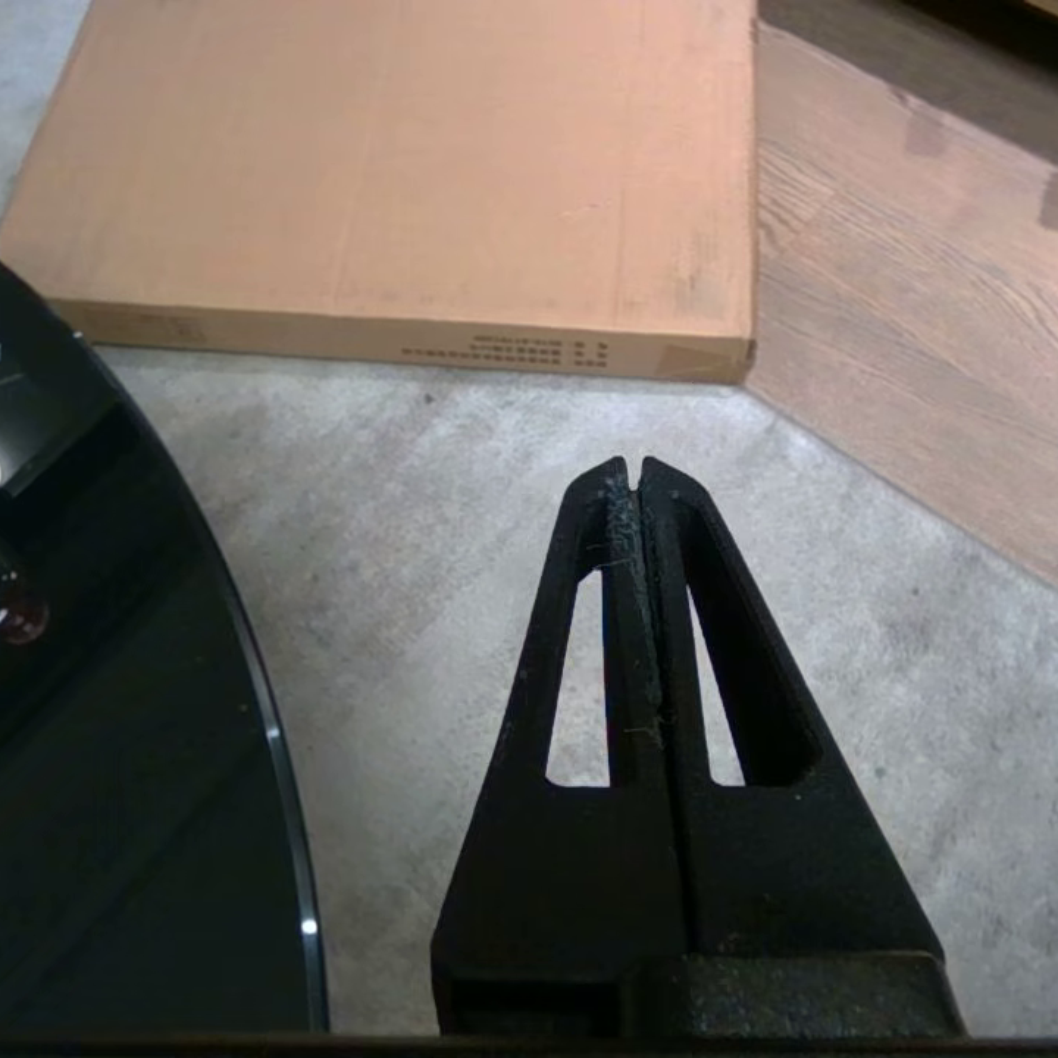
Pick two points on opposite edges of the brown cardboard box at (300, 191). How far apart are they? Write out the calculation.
Actual size ~ 69.6 cm
Opposite edges: (15, 191), (754, 191)
Apparent size = 754 - 15 = 739 px
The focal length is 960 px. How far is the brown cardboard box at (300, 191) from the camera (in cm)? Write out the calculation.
Depth = focal length * actual size / apparent size = 960 * 69.6 / 739 = 90.4 cm
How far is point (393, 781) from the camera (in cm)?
75.3
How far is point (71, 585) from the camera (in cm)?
35.4
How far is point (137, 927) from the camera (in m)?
0.302
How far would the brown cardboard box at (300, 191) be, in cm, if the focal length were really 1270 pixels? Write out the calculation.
Depth = focal length * actual size / apparent size = 1270 * 69.6 / 739 = 119.6 cm
